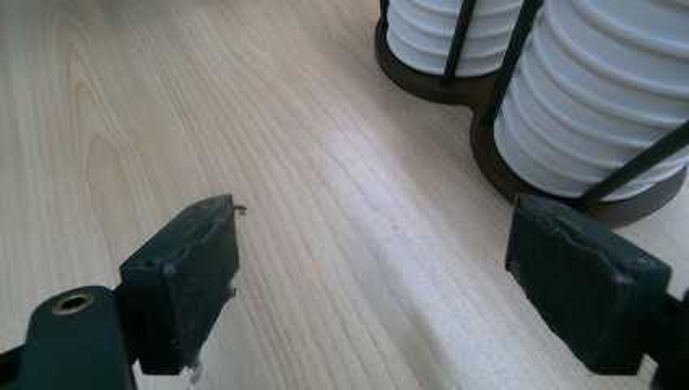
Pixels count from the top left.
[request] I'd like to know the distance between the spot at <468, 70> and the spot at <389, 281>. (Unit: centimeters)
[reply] 13.3
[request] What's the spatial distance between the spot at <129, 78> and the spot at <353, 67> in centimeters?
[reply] 16.4
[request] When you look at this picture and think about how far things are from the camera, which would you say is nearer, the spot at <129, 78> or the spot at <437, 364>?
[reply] spot at <437, 364>
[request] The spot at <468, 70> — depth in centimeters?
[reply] 21.0
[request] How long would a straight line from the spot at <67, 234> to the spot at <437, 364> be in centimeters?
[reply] 20.9
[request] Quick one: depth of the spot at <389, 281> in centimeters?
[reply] 17.3
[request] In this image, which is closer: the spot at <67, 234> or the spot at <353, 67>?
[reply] spot at <67, 234>
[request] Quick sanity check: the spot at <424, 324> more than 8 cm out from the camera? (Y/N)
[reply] Y.
